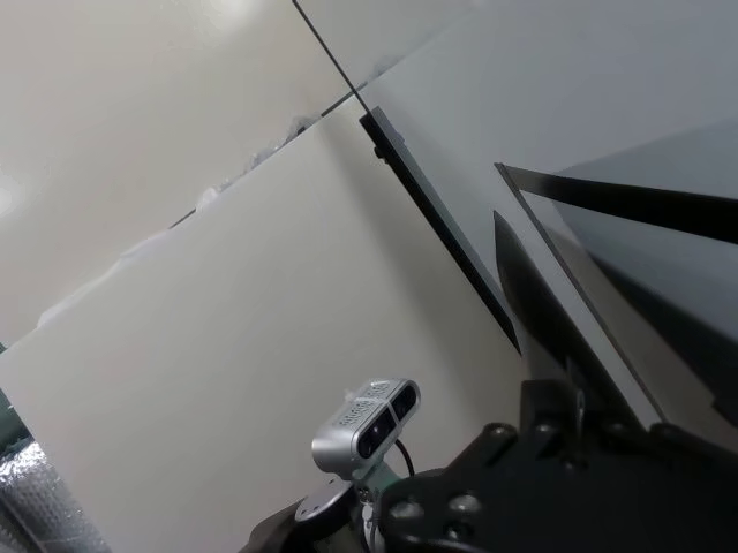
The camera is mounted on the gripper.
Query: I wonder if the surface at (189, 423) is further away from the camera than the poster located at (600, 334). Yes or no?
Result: Yes.
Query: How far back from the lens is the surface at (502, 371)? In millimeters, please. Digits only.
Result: 1046
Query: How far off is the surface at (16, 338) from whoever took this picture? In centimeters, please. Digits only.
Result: 117.7
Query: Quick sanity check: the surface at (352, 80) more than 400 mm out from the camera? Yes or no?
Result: Yes.
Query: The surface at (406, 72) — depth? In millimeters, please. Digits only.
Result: 459
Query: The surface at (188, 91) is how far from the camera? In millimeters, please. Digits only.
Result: 1121
